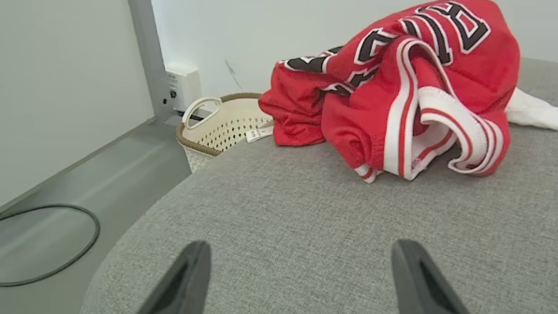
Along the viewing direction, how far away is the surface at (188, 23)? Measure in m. 0.953 meters.
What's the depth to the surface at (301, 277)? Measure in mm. 236 millimeters.
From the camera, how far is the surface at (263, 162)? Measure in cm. 33.4 centimeters.
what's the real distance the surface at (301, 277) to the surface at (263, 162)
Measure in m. 0.117 meters.
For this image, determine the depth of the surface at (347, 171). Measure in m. 0.300 meters.
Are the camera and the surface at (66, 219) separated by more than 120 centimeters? No.
